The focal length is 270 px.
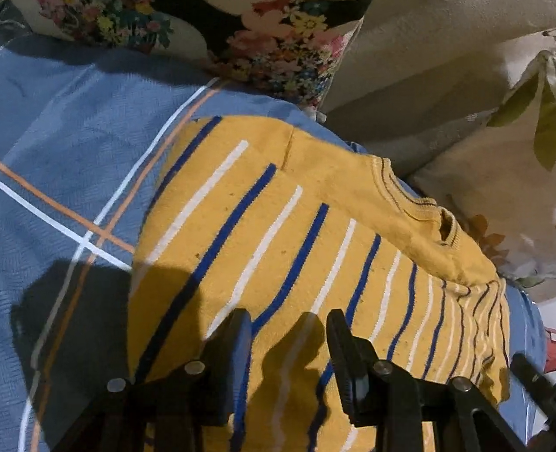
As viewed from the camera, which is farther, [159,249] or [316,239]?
[316,239]

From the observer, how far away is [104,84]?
0.446ft

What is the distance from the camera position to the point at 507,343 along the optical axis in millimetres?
232

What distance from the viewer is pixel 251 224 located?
0.127 metres

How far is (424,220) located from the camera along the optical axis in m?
0.230

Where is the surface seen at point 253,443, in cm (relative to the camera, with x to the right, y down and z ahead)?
(-1.2, 9.0, 8.5)

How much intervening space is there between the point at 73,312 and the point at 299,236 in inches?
4.72

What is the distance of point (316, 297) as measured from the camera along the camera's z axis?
128 mm

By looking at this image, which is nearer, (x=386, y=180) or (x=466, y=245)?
(x=386, y=180)

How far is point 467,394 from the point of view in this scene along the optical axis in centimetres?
5.1

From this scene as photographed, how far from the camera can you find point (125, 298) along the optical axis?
0.353 feet

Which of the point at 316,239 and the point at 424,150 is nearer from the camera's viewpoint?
the point at 316,239

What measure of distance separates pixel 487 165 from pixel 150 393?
1.018ft

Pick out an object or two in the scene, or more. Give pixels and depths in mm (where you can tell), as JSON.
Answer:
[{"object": "bedsheet", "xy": [29, 171]}, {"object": "sweater", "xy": [290, 232], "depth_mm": 135}]

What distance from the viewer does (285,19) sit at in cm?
13.0

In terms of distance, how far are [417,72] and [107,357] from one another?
0.305 meters

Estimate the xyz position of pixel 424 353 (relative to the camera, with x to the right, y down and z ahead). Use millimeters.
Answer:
(103, 88, 151)
